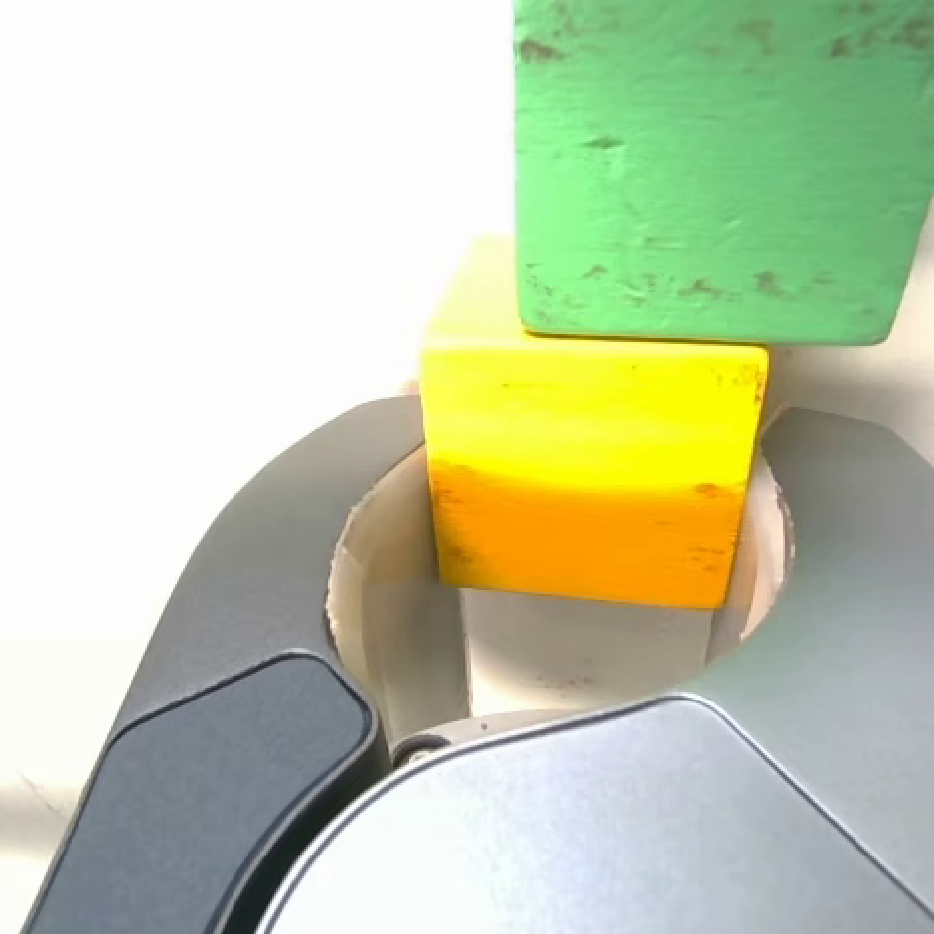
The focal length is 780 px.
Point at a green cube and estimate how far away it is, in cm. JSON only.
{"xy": [726, 171], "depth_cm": 7.6}
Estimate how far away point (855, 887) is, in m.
0.05
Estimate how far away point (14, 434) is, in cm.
17.4
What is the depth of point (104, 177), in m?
0.13
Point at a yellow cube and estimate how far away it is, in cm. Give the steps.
Pixel: (587, 477)
Endpoints: (422, 402), (753, 456)
Apparent span = √((753 - 422)² + (456 - 402)²) = 335 px
Actual span ≈ 3.9 cm
Depth = focal length · actual span / apparent span = 780 · 3.9 / 335 = 9.1 cm
